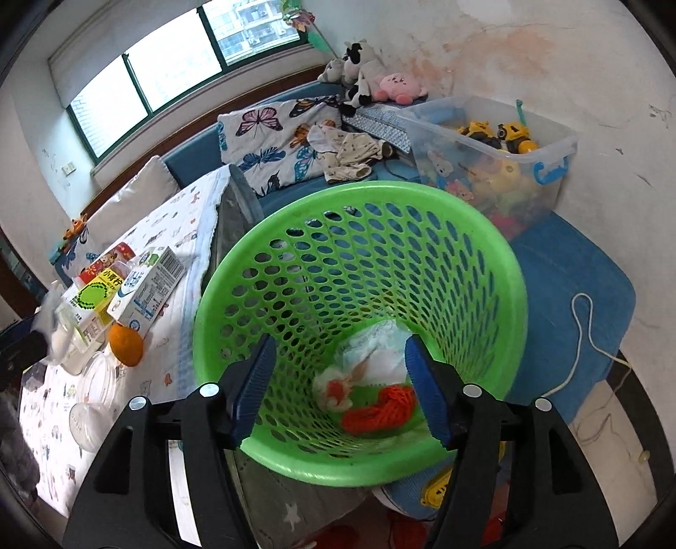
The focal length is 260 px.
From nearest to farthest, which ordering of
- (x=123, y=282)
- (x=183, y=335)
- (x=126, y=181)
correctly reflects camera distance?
(x=183, y=335) → (x=123, y=282) → (x=126, y=181)

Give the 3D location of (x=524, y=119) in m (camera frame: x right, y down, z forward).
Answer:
(0.485, -0.401, 0.463)

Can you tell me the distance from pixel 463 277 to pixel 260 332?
22.2 cm

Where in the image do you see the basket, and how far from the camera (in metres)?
(498, 270), 0.171 metres

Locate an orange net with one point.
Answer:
(381,409)

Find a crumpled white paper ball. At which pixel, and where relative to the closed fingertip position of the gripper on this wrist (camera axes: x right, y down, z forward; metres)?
[338,386], offset (-0.003, 0.117, 0.200)

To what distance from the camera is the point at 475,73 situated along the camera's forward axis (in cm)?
55.5

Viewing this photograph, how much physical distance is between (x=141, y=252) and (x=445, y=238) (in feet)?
1.647

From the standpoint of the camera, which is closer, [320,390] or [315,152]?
[320,390]

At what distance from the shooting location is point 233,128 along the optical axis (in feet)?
3.279

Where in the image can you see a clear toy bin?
(494, 156)

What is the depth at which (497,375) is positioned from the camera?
120 mm

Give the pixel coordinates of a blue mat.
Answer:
(570, 286)

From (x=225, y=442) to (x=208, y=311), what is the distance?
0.576ft

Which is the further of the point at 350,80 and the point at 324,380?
the point at 350,80

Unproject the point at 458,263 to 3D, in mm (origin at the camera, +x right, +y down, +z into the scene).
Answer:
(118, -9, 241)

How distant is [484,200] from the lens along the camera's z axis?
0.513 meters

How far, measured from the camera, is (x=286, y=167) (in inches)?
40.21

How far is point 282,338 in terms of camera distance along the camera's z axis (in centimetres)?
31.0

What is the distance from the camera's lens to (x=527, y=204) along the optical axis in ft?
1.516

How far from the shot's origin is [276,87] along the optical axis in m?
1.243

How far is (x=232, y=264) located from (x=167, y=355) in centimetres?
11.6
